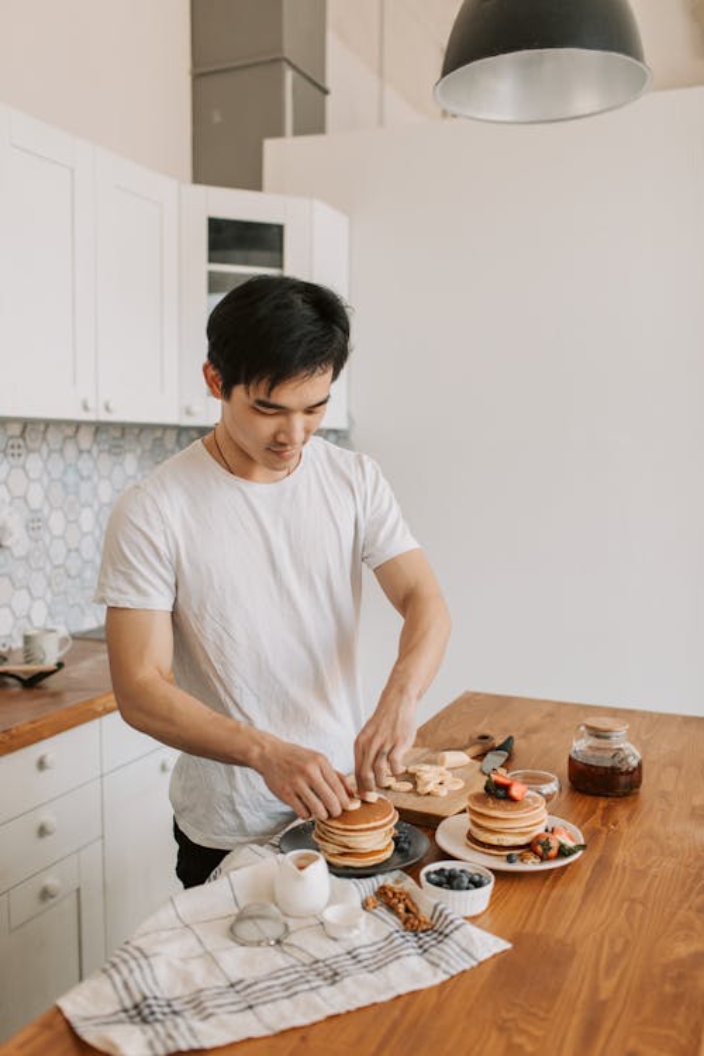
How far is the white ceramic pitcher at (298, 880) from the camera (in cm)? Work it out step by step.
Endpoints: (302, 850), (302, 918)
Actual size ≈ 8.2 cm
Size in pixels = 918 − 850 = 68 px
Focal length ≈ 940 px
Depth = focal length × actual size / size in pixels = 940 × 8.2 / 68 = 113.4 cm
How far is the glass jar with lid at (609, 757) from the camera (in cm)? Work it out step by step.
Endpoints: (605, 718), (605, 797)
Actual size ≈ 13.3 cm
Size in pixels = 797 − 718 = 79 px
Depth = focal length × actual size / size in pixels = 940 × 13.3 / 79 = 158.3 cm
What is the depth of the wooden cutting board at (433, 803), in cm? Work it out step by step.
Endpoints: (384, 794), (483, 777)
Actual size ≈ 16.0 cm
Size in pixels = √((483 − 384)² + (794 − 777)²) = 100 px
Depth = focal length × actual size / size in pixels = 940 × 16.0 / 100 = 150.4 cm
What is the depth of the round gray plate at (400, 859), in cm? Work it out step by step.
Endpoints: (278, 851), (429, 848)
Actual size ≈ 21.4 cm
Size in pixels = √((429 − 278)² + (851 − 848)²) = 151 px
Depth = focal length × actual size / size in pixels = 940 × 21.4 / 151 = 133.2 cm
